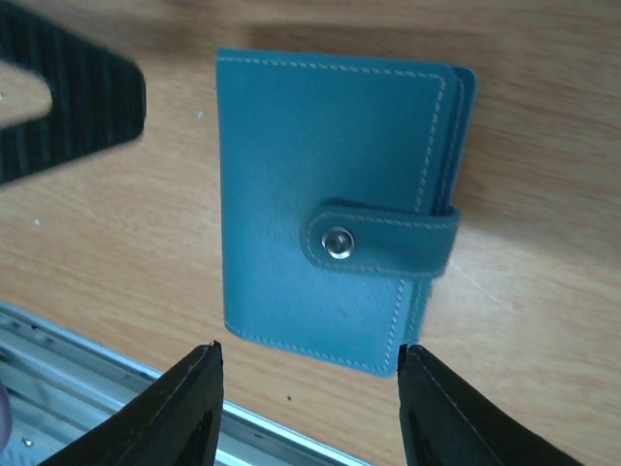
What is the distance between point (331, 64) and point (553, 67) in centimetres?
6.3

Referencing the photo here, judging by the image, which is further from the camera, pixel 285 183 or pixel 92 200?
pixel 92 200

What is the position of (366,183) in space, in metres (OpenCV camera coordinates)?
(0.017, -0.014, 0.113)

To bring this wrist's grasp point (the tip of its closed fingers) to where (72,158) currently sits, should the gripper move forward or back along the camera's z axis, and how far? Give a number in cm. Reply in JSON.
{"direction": "back", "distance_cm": 2.4}

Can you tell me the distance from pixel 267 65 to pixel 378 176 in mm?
46

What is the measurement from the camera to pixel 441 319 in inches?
5.73

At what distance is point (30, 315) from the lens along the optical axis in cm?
23.7

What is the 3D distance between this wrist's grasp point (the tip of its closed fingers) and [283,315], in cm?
4.5

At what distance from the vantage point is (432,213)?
4.45 inches

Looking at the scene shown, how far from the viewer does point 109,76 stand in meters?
0.071

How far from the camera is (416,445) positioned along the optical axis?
0.263ft

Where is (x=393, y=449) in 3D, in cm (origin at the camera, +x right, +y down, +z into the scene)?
(4.0, 10.3, 17.8)

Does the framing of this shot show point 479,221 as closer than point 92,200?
Yes

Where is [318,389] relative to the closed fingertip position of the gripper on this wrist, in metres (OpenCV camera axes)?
(0.005, 0.041, 0.083)

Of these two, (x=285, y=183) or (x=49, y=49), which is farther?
(x=285, y=183)

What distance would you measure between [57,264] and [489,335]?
21.2 cm

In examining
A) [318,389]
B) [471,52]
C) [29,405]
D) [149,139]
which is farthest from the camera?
[29,405]

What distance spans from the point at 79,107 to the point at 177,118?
0.273 ft

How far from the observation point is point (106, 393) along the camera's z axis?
23.1 centimetres

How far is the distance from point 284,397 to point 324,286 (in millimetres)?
86

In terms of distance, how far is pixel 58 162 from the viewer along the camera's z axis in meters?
0.070

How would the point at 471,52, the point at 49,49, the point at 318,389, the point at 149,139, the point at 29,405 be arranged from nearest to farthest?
the point at 49,49
the point at 471,52
the point at 149,139
the point at 318,389
the point at 29,405

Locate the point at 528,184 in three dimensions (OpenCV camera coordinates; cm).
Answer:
(7.0, -1.4, 12.0)

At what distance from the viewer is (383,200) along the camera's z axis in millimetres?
113

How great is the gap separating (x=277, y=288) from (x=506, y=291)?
0.267ft

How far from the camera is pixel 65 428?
10.15 inches

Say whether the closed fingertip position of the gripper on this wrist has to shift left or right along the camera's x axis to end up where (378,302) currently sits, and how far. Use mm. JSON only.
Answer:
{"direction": "right", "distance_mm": 23}
